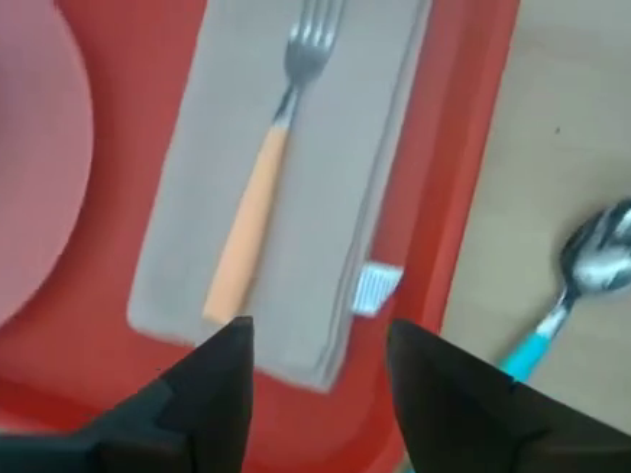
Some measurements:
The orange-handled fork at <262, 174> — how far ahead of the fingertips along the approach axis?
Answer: 160 mm
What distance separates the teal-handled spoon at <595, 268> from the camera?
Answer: 240 mm
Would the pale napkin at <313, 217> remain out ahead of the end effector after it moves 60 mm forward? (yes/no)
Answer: yes
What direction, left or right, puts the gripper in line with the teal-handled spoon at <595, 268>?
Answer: right
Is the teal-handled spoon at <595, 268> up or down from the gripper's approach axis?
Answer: down
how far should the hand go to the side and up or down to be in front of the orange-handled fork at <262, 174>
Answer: 17 mm to the left and 10 mm up
